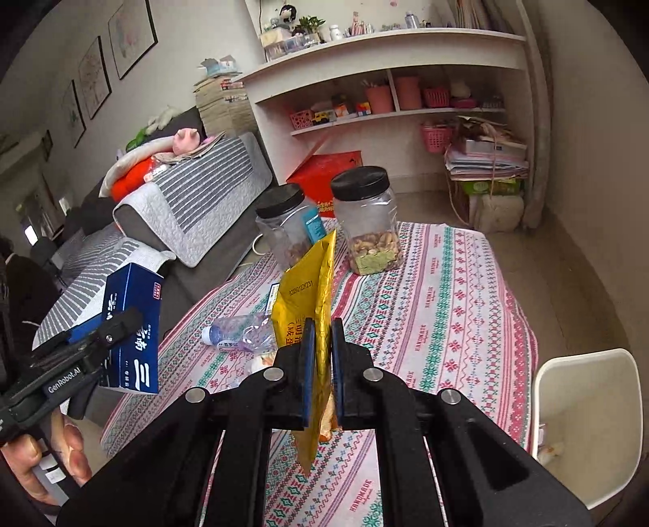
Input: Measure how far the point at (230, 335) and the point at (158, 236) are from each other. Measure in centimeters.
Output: ~50.9 cm.
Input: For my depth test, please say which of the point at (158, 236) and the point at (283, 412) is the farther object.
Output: The point at (158, 236).
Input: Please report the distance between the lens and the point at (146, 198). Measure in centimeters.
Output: ~59.5 cm.
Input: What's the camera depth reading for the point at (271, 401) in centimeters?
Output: ~6.9 cm.
